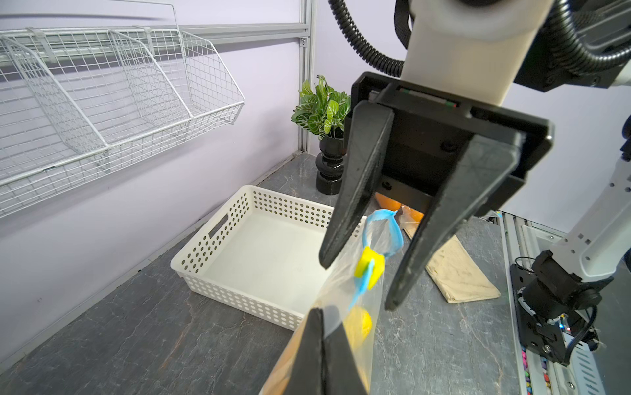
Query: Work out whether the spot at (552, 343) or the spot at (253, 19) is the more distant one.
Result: the spot at (253, 19)
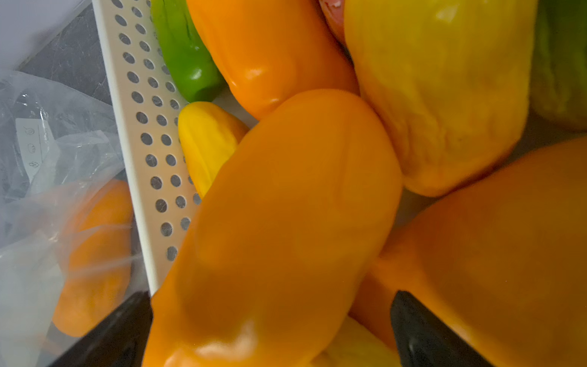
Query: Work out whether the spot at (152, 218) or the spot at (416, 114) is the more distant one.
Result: the spot at (152, 218)
